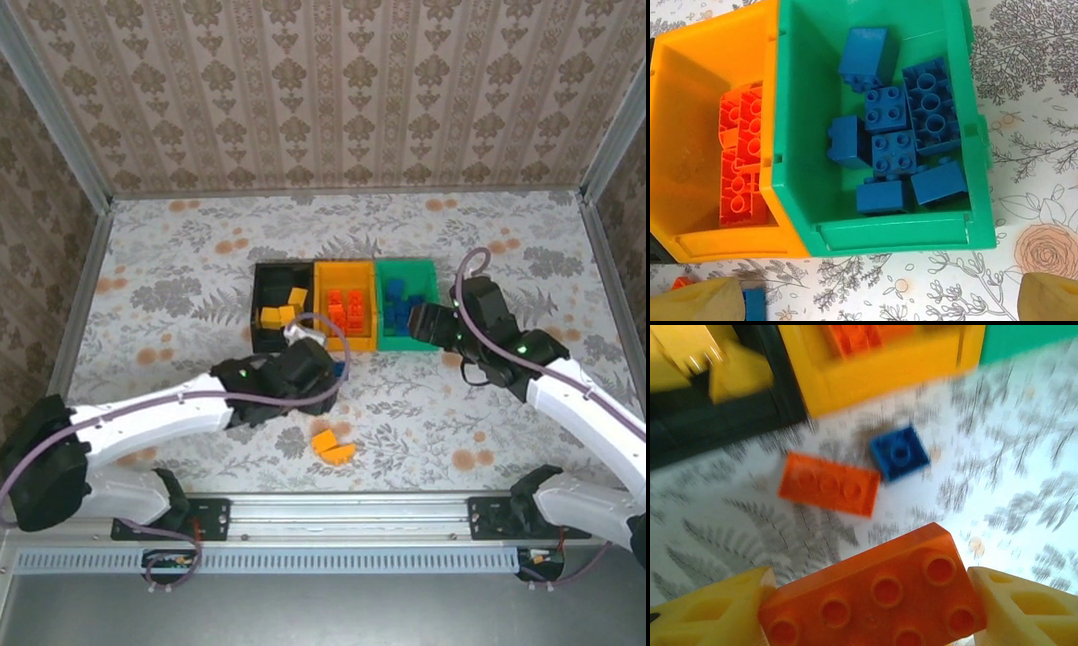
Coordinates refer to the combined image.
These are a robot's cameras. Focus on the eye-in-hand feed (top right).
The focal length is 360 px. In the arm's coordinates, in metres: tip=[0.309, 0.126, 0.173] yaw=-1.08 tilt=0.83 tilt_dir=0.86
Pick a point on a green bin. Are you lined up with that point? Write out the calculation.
Green bin: at (897, 232)
Where the gripper would land if lowered straight down: (970, 279)
Error right in the image ≈ -0.035 m
Error up in the image ≈ 0.028 m
Image right, in the arm's axes = (cos(yaw), sin(yaw)) = (cos(-1.08), sin(-1.08)) = (0.471, -0.882)
Image up, in the arm's axes = (-sin(yaw), cos(yaw)) = (0.882, 0.471)
Move = error right × image right + error up × image up = -0.035 × (0.471, -0.882) + 0.028 × (0.882, 0.471) = (0.008, 0.044) m
Goal = tip + move = (0.309, 0.126) + (0.008, 0.044) = (0.317, 0.170) m
Length of the move = √(0.008² + 0.044²) = 0.045 m
Lined up (within 0.02 m)? 0.045 ≥ 0.02, so no
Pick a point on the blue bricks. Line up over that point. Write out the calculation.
Blue bricks: at (897, 118)
Where the gripper would land if lowered straight down: (970, 279)
Error right in the image ≈ -0.036 m
Error up in the image ≈ 0.109 m
Image right, in the arm's axes = (cos(yaw), sin(yaw)) = (cos(-1.08), sin(-1.08)) = (0.471, -0.882)
Image up, in the arm's axes = (-sin(yaw), cos(yaw)) = (0.882, 0.471)
Move = error right × image right + error up × image up = -0.036 × (0.471, -0.882) + 0.109 × (0.882, 0.471) = (0.079, 0.083) m
Goal = tip + move = (0.309, 0.126) + (0.079, 0.083) = (0.388, 0.209) m
Length of the move = √(0.079² + 0.083²) = 0.115 m
Lined up before the move (within 0.02 m)? 0.115 ≥ 0.02, so no
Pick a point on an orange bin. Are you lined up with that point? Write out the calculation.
Orange bin: at (717, 29)
Where the gripper would land if lowered straight down: (970, 279)
Error right in the image ≈ -0.158 m
Error up in the image ≈ 0.182 m
Image right, in the arm's axes = (cos(yaw), sin(yaw)) = (cos(-1.08), sin(-1.08)) = (0.471, -0.882)
Image up, in the arm's axes = (-sin(yaw), cos(yaw)) = (0.882, 0.471)
Move = error right × image right + error up × image up = -0.158 × (0.471, -0.882) + 0.182 × (0.882, 0.471) = (0.086, 0.225) m
Goal = tip + move = (0.309, 0.126) + (0.086, 0.225) = (0.395, 0.351) m
Length of the move = √(0.086² + 0.225²) = 0.241 m
Lined up (within 0.02 m)? 0.241 ≥ 0.02, so no
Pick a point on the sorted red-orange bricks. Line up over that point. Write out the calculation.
Sorted red-orange bricks: at (740, 155)
Where the gripper would land if lowered straight down: (970, 279)
Error right in the image ≈ -0.153 m
Error up in the image ≈ 0.091 m
Image right, in the arm's axes = (cos(yaw), sin(yaw)) = (cos(-1.08), sin(-1.08)) = (0.471, -0.882)
Image up, in the arm's axes = (-sin(yaw), cos(yaw)) = (0.882, 0.471)
Move = error right × image right + error up × image up = -0.153 × (0.471, -0.882) + 0.091 × (0.882, 0.471) = (0.008, 0.178) m
Goal = tip + move = (0.309, 0.126) + (0.008, 0.178) = (0.317, 0.304) m
Length of the move = √(0.008² + 0.178²) = 0.178 m
Lined up before the move (within 0.02 m)? 0.178 ≥ 0.02, so no
